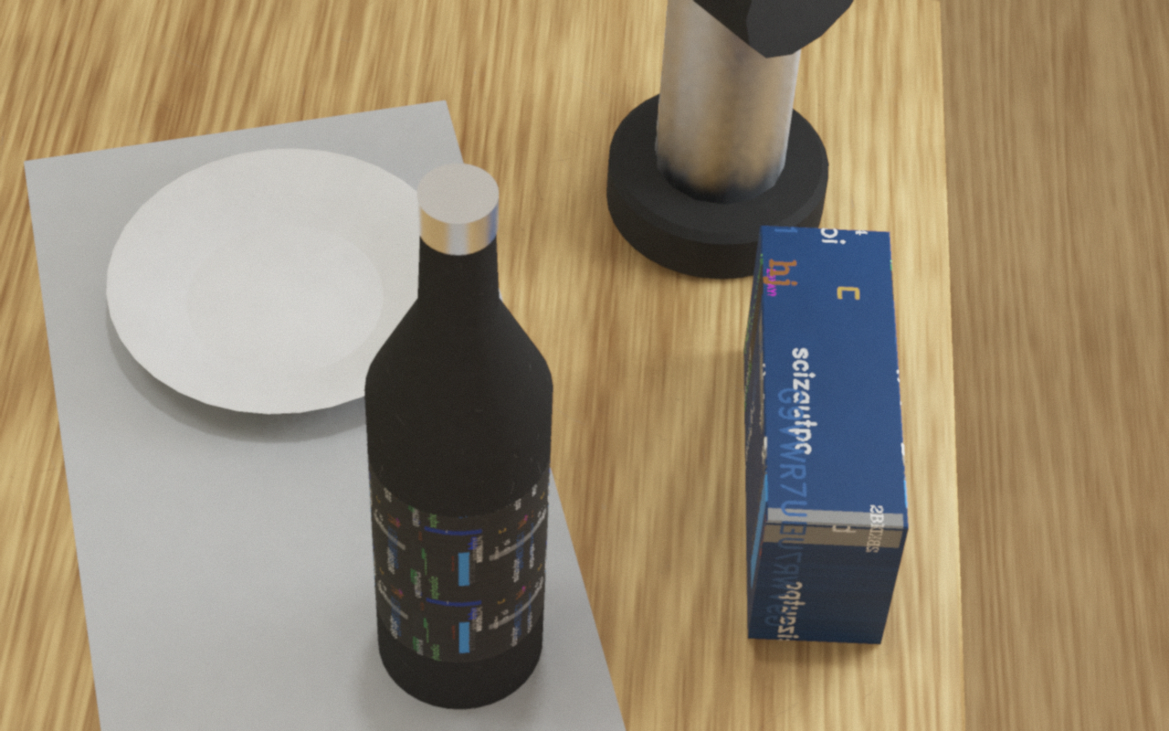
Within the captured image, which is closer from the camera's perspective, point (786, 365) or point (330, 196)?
point (786, 365)

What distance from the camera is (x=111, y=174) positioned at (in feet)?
4.297

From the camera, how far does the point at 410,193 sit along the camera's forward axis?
1279 mm

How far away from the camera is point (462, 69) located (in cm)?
137.0

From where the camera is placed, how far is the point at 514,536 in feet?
3.350

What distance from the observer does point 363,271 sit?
126.8 cm

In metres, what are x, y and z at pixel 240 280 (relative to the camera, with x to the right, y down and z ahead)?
(-0.176, -0.043, 1.261)

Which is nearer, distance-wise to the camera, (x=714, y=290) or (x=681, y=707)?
(x=681, y=707)

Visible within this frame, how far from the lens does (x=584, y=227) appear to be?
4.265ft

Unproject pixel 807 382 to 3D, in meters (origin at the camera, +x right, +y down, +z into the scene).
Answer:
(0.101, 0.008, 1.118)

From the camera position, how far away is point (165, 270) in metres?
1.256

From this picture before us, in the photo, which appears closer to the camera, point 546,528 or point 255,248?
point 546,528

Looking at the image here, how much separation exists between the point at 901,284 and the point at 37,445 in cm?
44.6

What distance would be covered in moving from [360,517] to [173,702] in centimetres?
13.0

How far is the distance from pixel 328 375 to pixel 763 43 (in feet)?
0.888

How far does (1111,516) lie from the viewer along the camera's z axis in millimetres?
1966

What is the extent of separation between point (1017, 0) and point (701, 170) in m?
1.172
